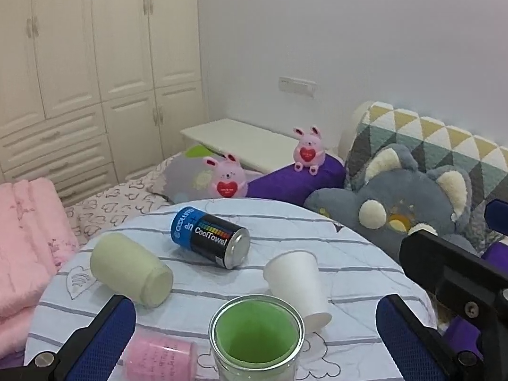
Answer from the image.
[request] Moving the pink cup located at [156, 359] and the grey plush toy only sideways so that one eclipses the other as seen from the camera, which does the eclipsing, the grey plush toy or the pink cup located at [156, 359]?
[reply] the pink cup
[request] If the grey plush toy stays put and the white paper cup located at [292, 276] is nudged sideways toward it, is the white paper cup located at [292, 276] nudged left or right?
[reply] right
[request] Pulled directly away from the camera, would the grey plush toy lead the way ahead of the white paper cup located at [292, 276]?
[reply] yes
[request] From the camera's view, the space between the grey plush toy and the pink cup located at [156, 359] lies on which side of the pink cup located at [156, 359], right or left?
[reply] right
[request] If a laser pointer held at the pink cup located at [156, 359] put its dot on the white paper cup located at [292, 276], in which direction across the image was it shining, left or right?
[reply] right
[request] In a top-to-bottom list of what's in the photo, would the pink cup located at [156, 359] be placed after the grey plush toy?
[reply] yes
